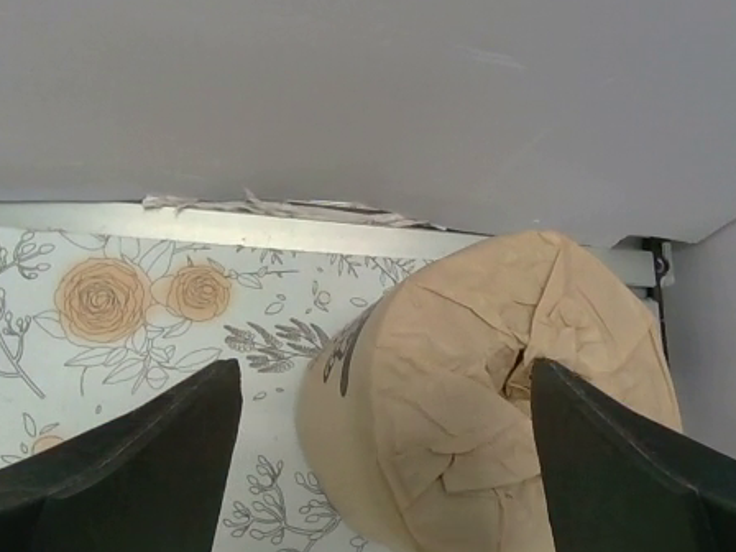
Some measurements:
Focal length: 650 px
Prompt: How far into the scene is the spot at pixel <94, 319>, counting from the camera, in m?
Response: 0.282 m

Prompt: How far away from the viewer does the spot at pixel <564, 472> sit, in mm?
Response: 118 mm

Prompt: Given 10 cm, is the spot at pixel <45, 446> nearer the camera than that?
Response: no

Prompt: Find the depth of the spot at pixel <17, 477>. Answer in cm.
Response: 8.1 cm

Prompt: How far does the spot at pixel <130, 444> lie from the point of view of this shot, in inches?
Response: 3.7 in

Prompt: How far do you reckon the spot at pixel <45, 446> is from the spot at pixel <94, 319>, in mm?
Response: 55 mm

